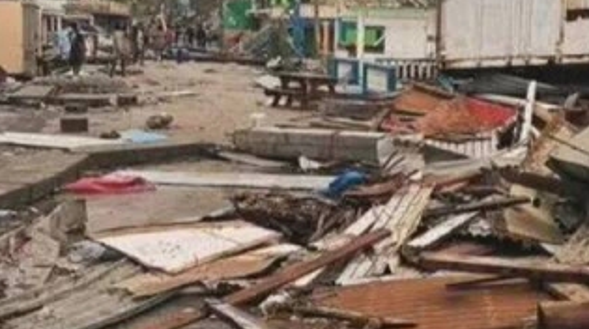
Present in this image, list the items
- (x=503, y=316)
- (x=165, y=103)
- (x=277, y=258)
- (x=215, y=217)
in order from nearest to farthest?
1. (x=503, y=316)
2. (x=277, y=258)
3. (x=215, y=217)
4. (x=165, y=103)

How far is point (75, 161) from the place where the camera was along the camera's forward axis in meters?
12.2

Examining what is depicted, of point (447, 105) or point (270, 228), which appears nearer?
point (270, 228)

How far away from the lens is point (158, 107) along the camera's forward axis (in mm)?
21851

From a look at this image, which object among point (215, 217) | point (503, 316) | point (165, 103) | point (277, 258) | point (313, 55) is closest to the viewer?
point (503, 316)

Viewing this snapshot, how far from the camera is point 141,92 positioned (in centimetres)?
2547

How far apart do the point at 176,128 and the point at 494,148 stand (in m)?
7.38

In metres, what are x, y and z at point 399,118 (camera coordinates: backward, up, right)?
(-13.89, 0.60, 1.37)

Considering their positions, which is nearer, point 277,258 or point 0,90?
point 277,258

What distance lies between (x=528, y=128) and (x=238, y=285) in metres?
5.52

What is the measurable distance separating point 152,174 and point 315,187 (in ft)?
6.98

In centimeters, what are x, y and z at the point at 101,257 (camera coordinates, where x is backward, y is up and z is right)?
(-793, -68, -141)

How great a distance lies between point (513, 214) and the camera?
7460 mm

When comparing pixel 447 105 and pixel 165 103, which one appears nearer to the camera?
pixel 447 105

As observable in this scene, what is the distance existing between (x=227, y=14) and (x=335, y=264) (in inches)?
2423

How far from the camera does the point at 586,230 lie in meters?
7.03

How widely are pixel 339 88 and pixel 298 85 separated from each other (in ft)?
3.18

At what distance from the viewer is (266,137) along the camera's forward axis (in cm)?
1342

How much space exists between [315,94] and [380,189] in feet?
41.8

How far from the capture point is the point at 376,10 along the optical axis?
41.4 metres

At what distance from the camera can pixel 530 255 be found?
7.03 meters

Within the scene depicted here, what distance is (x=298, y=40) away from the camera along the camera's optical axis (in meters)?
49.6

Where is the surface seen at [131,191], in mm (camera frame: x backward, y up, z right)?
(-10994, -274, -1653)
